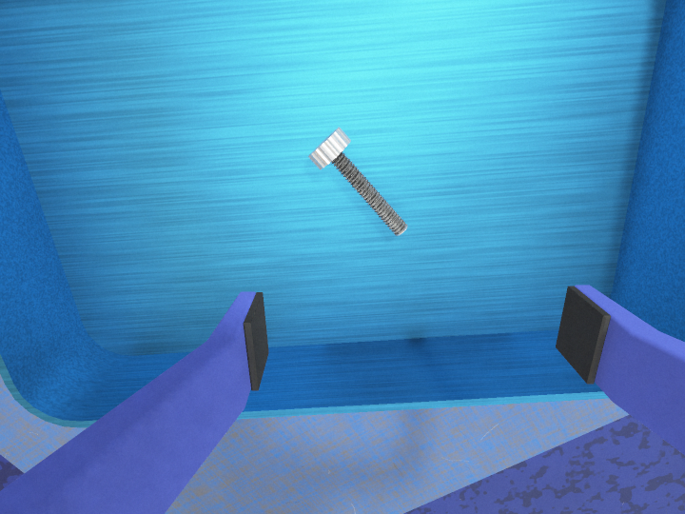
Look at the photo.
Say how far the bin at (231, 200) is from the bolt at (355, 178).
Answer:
63 mm
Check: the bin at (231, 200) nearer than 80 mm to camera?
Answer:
no
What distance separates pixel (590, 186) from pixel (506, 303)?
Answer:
71 mm
